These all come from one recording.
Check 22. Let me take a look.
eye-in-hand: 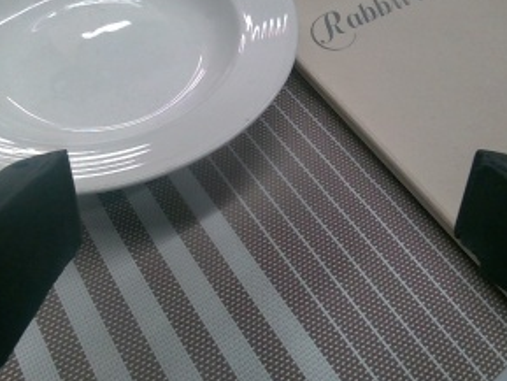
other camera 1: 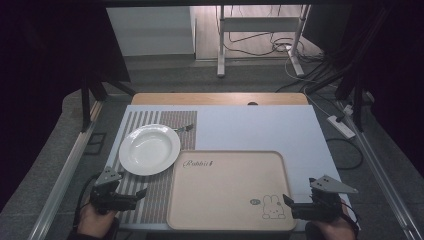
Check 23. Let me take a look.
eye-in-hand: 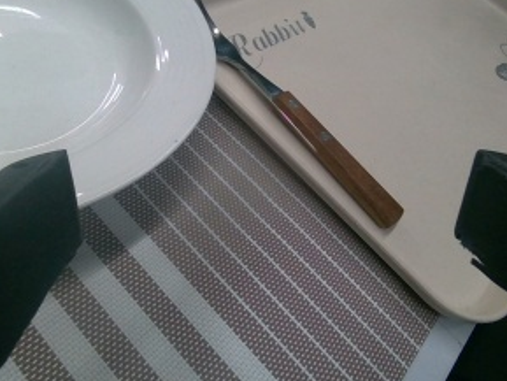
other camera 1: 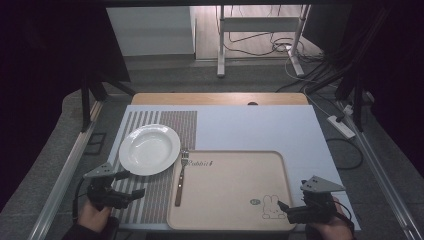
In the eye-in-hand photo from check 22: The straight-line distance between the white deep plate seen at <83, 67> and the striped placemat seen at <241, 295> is 15.4 cm.
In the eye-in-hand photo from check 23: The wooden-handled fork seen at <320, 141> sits 21.5 cm from the camera.
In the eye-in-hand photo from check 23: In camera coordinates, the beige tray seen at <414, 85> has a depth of 29.3 cm.
